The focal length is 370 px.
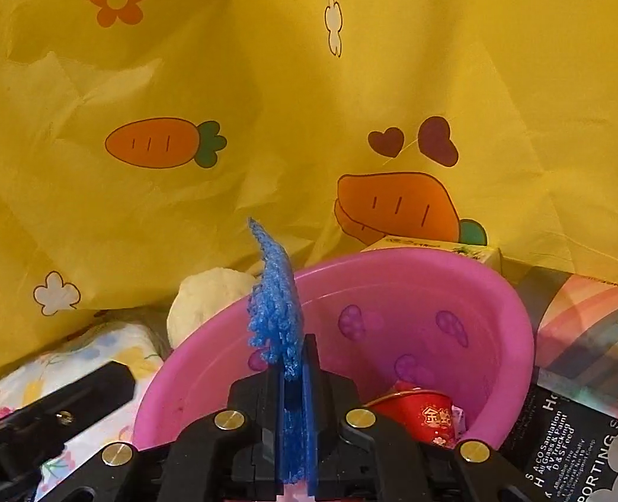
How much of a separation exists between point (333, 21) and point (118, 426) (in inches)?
17.84

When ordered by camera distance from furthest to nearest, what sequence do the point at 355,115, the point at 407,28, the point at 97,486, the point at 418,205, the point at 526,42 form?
1. the point at 418,205
2. the point at 355,115
3. the point at 407,28
4. the point at 526,42
5. the point at 97,486

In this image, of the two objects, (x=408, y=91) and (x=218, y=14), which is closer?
(x=408, y=91)

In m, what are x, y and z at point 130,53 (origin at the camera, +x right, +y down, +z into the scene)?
(-0.240, -0.273, 0.404)

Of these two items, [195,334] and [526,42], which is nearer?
[526,42]

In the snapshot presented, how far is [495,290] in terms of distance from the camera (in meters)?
0.186

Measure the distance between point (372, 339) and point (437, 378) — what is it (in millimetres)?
68

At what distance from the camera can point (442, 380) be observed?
27.5cm

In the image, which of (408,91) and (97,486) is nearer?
(97,486)

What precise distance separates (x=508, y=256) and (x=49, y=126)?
1.967 feet

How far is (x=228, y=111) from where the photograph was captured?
484mm

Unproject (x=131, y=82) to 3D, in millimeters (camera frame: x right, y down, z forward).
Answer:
(-240, -234, 422)

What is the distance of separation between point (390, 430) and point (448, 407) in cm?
18.3

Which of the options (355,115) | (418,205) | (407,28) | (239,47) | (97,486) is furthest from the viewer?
(239,47)

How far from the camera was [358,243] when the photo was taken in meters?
0.470

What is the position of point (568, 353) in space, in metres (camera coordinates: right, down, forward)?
(0.190, 0.073, 0.210)

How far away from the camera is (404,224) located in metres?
0.419

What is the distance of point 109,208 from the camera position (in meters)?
0.462

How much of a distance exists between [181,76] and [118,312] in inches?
14.43

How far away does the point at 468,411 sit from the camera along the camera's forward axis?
229 millimetres

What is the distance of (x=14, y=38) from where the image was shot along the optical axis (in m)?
0.331

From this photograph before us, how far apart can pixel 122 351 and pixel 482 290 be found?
15.89 inches

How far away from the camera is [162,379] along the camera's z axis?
0.233 meters
